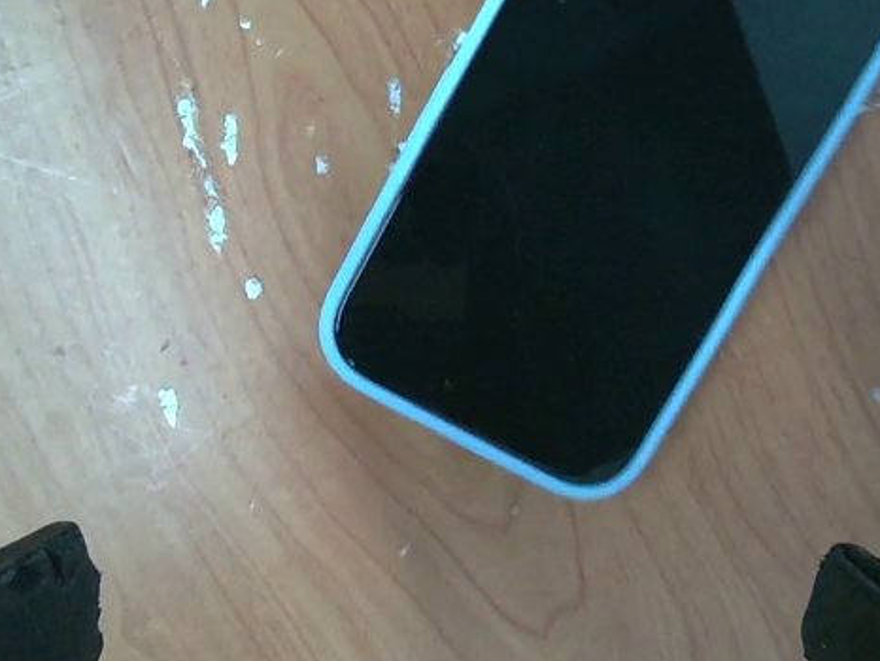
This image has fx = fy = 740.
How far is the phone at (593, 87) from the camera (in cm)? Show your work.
Real size ≈ 7.5 cm
Edge pixels: (476, 22), (801, 204)
Apparent size = √((801 − 476)² + (204 − 22)²) = 372 px
Distance from the camera = focal length × real size ÷ apparent size = 740 × 7.5 ÷ 372 = 14.9 cm
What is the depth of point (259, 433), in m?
0.163
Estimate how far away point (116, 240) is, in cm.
15.6
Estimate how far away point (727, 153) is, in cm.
14.9
